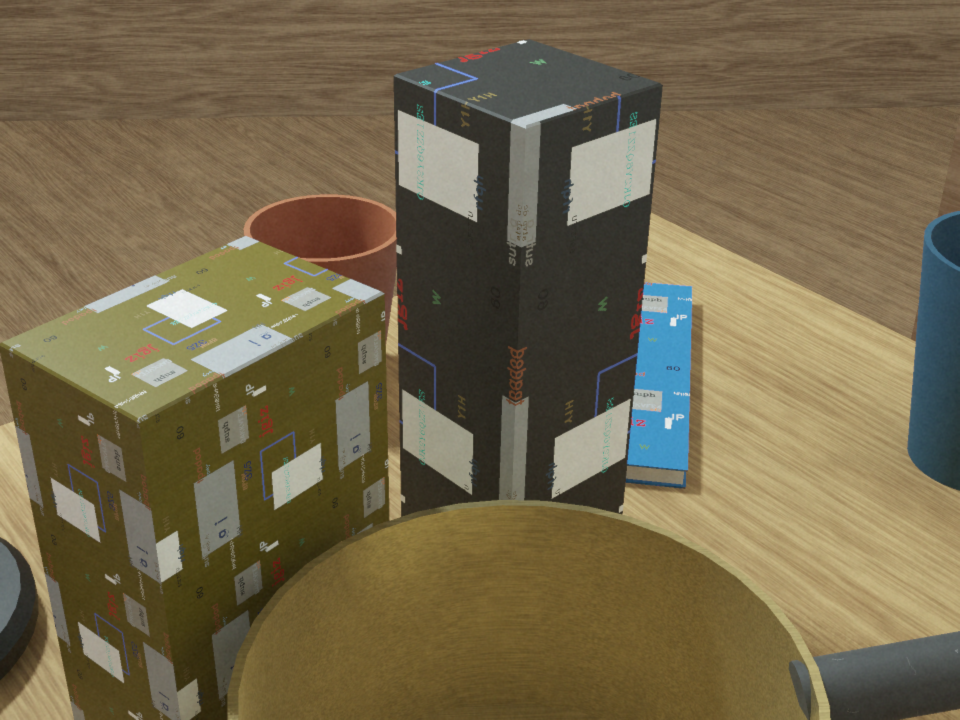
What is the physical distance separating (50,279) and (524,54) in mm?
2487

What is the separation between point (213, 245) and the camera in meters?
2.936

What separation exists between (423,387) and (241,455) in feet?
0.436

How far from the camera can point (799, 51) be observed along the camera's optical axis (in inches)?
145.60

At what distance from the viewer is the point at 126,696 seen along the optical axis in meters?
0.427

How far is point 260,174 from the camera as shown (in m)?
3.295

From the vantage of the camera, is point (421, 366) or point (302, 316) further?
point (421, 366)

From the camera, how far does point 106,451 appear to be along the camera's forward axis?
36.8 centimetres

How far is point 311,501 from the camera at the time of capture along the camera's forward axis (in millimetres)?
423

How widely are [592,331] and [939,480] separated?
231 mm

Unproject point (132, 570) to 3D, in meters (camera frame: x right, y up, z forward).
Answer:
(-0.105, -0.063, 0.388)

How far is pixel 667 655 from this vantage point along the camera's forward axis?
44.6 cm

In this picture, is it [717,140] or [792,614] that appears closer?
[792,614]

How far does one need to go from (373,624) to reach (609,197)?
0.171m

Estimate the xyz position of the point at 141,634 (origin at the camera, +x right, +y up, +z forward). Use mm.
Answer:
(-106, -86, 401)

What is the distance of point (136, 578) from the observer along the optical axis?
0.388 meters

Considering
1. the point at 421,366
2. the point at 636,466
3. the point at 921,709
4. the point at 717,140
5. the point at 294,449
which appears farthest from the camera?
the point at 717,140
